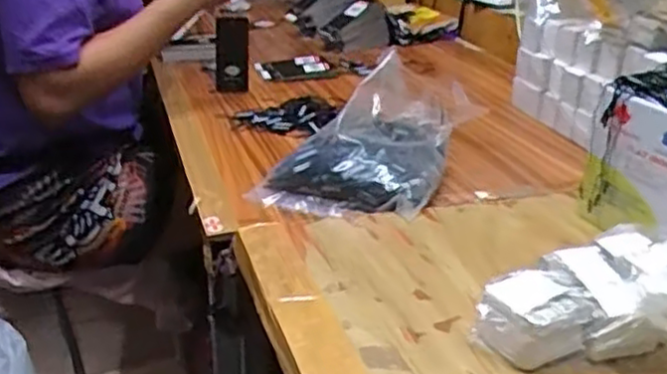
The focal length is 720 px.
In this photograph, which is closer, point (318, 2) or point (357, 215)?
point (357, 215)

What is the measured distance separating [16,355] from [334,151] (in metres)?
0.347

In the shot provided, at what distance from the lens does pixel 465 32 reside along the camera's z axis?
4.954 feet

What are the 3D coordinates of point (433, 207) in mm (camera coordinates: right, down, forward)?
(102, 21, 737)

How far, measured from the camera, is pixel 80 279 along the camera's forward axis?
1093mm

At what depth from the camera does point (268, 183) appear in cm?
76.1

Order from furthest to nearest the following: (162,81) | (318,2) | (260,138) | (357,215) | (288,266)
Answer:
1. (318,2)
2. (162,81)
3. (260,138)
4. (357,215)
5. (288,266)

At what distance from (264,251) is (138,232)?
1.592ft

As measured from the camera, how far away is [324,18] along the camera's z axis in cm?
152.7

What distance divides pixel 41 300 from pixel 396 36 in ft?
2.543

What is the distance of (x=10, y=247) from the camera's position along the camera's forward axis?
1012 millimetres

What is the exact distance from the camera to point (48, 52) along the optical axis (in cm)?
85.7

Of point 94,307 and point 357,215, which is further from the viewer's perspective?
point 94,307

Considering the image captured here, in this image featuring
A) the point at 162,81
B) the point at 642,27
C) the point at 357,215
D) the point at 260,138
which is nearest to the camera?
the point at 357,215

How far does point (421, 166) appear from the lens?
2.410 ft

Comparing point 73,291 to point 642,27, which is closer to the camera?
point 642,27

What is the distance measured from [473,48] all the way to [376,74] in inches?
28.52

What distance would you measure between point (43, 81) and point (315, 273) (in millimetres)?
466

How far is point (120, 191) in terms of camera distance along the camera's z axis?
103.0 centimetres

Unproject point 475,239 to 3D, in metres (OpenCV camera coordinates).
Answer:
(0.130, 0.048, 0.662)

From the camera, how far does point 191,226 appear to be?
103.3cm

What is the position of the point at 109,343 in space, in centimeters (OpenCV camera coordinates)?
(-36.1, 25.2, 116.0)

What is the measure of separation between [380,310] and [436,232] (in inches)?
5.73
